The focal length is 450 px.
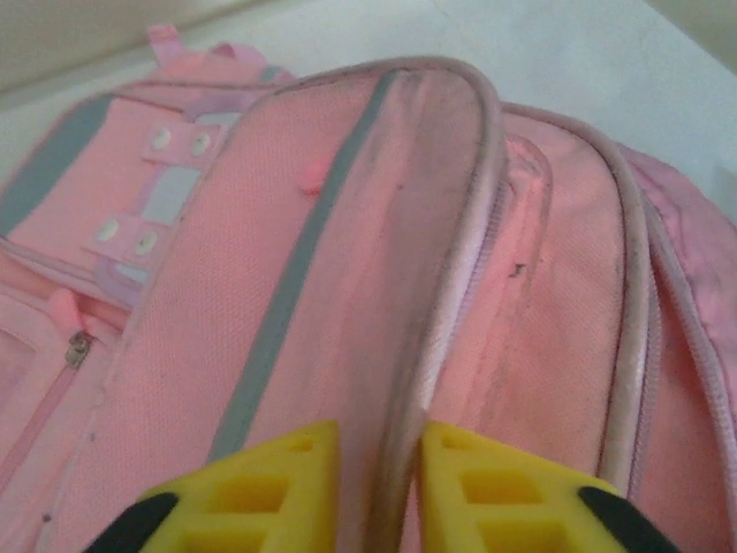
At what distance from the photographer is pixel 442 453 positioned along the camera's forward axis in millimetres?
76

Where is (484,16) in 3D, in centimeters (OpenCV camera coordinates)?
(12.5, -28.0, 48.5)

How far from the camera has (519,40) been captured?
1.569 ft

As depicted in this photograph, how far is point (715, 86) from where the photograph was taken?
0.492 m

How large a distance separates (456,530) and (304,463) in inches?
1.05

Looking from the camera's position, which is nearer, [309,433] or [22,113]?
[309,433]

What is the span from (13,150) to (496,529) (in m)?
0.424

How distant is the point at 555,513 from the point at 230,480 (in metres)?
0.047

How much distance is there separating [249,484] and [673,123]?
54.5cm

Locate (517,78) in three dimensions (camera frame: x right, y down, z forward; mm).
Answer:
(150, -198, 453)

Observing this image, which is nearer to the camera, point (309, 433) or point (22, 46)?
point (309, 433)

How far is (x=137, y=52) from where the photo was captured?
0.398 metres

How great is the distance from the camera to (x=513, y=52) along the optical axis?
1.539 ft

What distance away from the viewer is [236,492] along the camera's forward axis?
70 mm

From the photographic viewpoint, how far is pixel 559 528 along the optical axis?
0.058 m

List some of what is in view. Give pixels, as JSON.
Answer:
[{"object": "student bag", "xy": [288, 346]}]

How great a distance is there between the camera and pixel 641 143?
442mm

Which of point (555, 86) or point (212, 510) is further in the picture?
point (555, 86)
